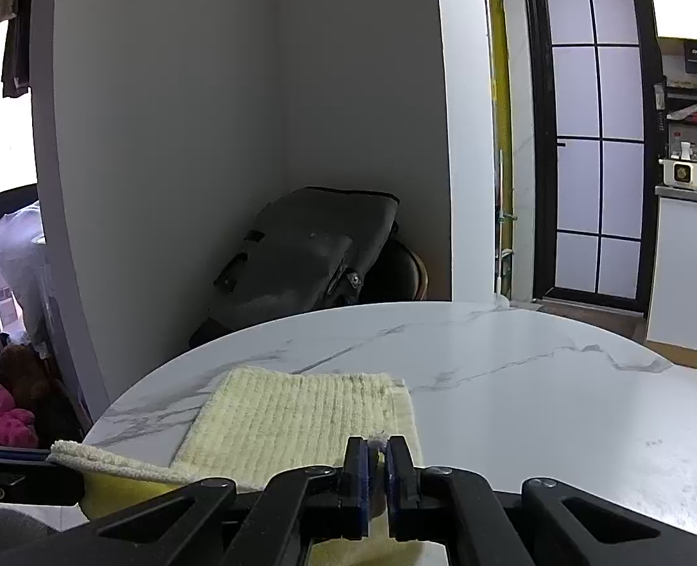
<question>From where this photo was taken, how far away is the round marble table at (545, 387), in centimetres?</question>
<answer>39.7</answer>
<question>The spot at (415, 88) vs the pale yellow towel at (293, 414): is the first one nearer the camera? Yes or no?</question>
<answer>no</answer>
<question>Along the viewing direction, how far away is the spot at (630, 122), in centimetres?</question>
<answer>210.8</answer>
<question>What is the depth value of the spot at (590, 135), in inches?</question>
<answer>89.7</answer>
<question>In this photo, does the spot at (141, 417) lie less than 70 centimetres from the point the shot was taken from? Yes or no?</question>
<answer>yes</answer>
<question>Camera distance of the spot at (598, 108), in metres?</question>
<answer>2.200</answer>
